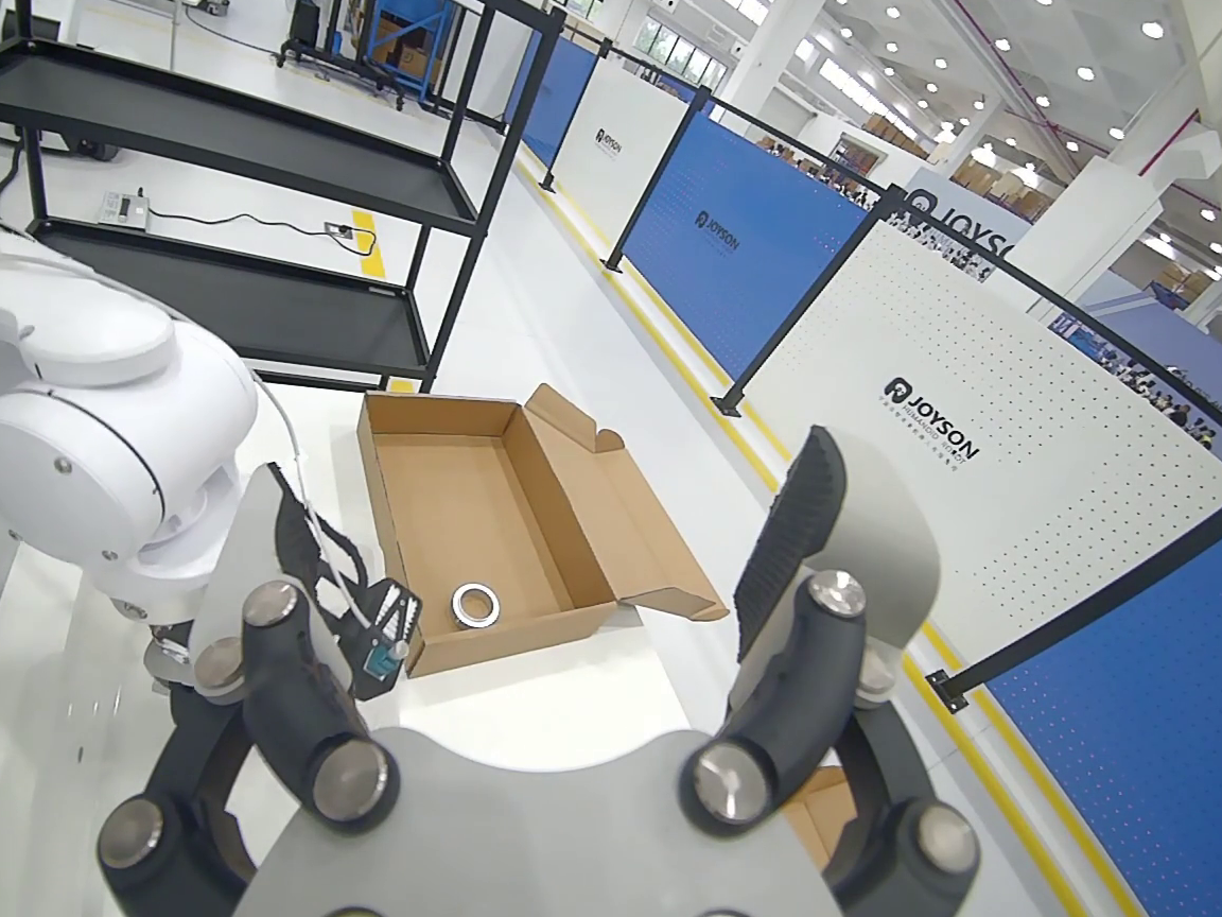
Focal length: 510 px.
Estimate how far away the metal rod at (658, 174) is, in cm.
250.3
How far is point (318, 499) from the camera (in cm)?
54.1
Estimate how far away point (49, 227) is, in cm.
88.7
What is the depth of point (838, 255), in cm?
191.8
